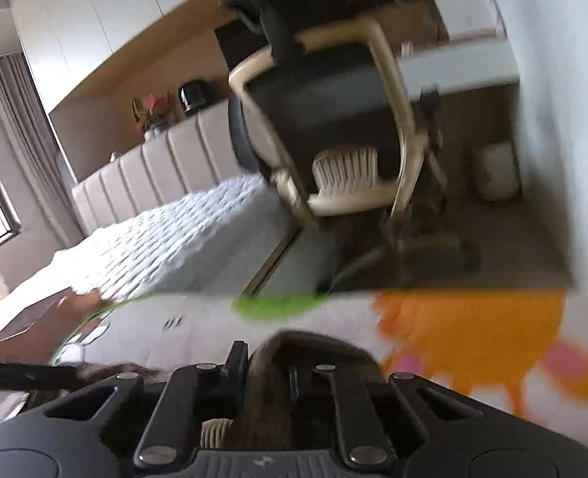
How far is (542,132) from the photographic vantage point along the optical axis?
3.163ft

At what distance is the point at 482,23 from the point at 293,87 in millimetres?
834

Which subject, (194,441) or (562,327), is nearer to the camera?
(194,441)

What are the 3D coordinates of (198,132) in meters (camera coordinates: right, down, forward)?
(-0.401, -0.461, 1.447)

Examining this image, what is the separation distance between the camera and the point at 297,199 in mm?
1055

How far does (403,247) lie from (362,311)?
3.117 feet

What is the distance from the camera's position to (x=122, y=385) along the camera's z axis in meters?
0.074

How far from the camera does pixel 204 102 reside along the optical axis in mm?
1796

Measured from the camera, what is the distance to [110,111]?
207.9cm

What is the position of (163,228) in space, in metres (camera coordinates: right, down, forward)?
(-0.416, -0.038, 1.090)

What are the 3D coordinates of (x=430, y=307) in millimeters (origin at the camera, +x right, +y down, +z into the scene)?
(116, 56, 282)

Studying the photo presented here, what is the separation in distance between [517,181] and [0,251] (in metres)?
3.306

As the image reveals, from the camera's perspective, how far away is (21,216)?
7.089 feet

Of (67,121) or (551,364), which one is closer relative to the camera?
(551,364)

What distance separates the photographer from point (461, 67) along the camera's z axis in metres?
1.049

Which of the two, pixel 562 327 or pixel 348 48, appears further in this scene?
pixel 348 48

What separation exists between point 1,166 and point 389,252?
2.763 metres

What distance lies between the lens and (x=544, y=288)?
0.967m

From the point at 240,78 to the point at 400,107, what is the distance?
1.457 feet

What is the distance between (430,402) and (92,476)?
0.074 meters

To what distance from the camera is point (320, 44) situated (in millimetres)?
779

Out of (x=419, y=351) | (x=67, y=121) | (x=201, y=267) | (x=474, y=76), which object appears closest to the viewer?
(x=419, y=351)

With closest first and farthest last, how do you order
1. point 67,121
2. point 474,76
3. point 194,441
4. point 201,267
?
point 194,441 < point 201,267 < point 474,76 < point 67,121
